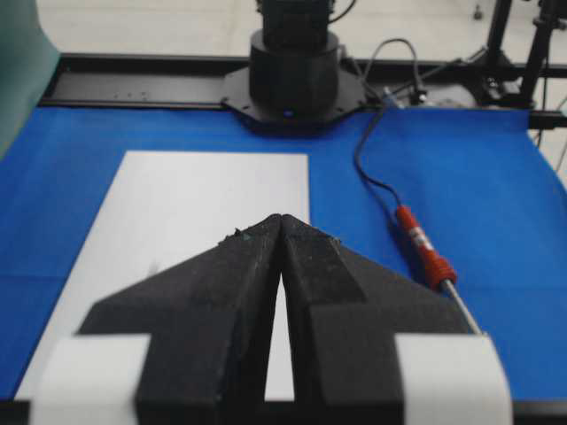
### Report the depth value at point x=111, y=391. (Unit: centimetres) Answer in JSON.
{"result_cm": 6.4}

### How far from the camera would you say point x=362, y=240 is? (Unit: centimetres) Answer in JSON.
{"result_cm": 55.1}

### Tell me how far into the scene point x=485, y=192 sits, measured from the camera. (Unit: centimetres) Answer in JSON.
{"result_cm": 62.3}

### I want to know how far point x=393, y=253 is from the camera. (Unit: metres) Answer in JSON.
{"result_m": 0.537}

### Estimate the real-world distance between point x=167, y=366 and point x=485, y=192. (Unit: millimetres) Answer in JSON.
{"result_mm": 611}

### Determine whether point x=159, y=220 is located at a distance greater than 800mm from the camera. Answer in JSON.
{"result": false}

